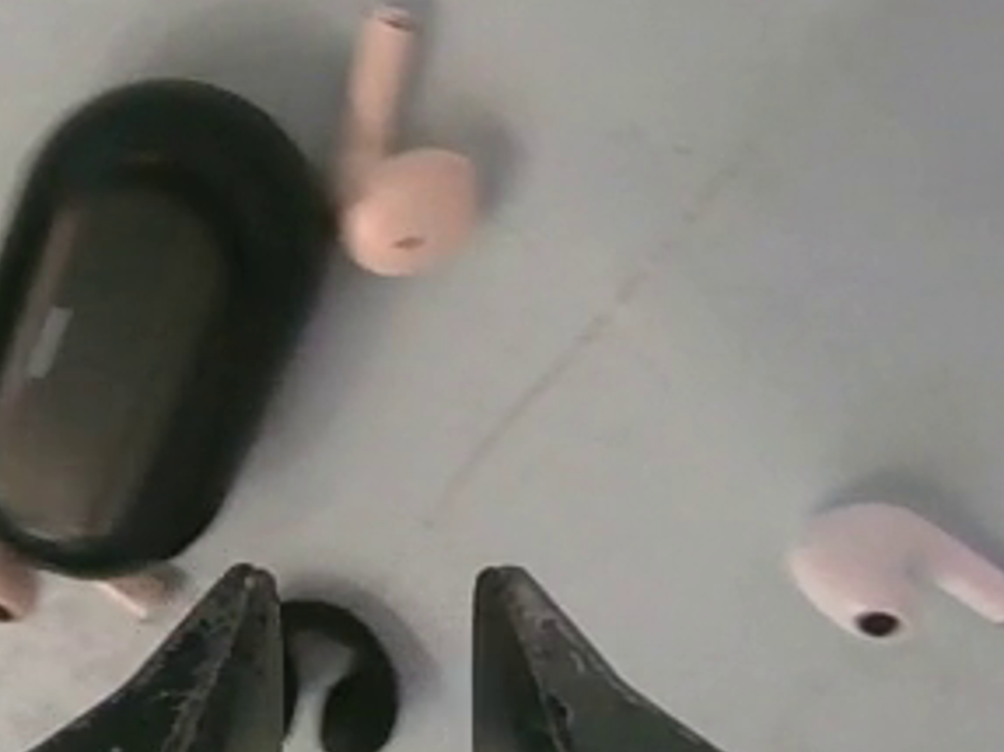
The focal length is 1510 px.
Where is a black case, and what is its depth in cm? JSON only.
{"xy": [152, 285], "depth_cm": 17.8}
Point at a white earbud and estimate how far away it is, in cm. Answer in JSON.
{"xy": [862, 557], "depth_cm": 19.3}
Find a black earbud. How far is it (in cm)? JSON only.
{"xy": [358, 690], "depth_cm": 20.9}
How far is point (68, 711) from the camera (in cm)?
22.8
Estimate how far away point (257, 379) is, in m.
0.185
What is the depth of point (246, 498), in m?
0.211
